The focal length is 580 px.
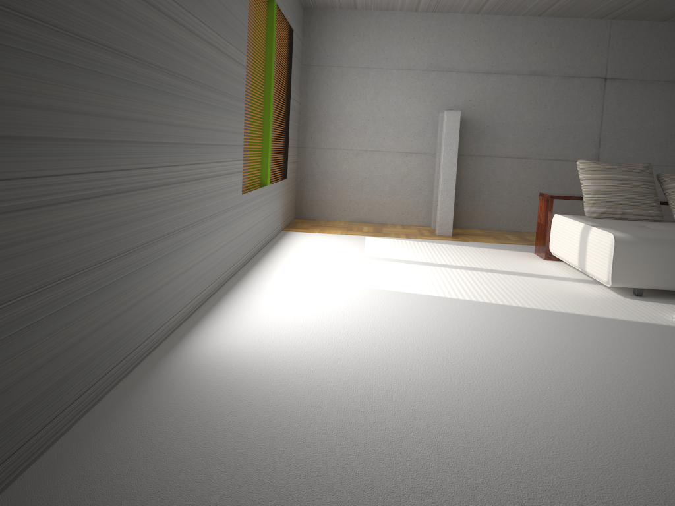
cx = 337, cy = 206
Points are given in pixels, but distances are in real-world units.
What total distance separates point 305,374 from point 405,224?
20.0 feet

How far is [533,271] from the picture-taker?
5.74m

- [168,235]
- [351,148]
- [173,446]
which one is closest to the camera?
[173,446]

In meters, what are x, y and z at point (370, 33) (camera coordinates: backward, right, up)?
(-8.59, 0.48, 2.54)

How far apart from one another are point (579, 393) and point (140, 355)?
2133 mm

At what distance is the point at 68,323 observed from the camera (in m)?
2.14

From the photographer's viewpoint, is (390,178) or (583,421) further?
(390,178)

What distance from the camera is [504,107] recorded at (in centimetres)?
858

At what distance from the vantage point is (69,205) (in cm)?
210

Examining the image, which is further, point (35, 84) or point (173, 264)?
point (173, 264)

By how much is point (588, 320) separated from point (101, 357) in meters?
3.19

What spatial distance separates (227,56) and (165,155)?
1426 millimetres

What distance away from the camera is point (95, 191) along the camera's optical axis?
229cm

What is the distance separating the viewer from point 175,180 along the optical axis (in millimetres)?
3247

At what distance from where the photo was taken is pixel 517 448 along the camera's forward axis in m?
2.23

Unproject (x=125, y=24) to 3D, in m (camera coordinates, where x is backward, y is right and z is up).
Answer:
(-2.48, -0.90, 0.77)

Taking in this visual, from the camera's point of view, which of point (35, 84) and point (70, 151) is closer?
point (35, 84)

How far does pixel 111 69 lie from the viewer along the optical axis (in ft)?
7.78

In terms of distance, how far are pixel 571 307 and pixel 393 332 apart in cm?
165

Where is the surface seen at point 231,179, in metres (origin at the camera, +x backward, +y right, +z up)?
(-4.57, -0.83, 0.21)

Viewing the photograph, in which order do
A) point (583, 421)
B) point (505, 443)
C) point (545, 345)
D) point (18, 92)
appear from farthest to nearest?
point (545, 345)
point (583, 421)
point (505, 443)
point (18, 92)

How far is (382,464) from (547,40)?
777 cm

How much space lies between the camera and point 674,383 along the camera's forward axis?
9.74 ft
